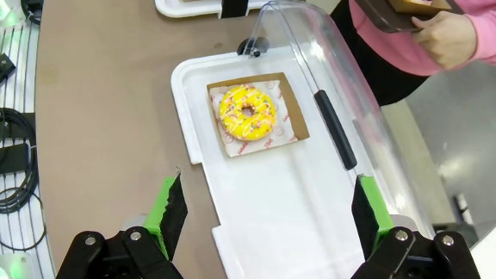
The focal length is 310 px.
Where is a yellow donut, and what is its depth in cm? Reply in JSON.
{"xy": [247, 109], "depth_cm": 50.1}
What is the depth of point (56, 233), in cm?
36.4
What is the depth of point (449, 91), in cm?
206.2
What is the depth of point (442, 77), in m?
2.12
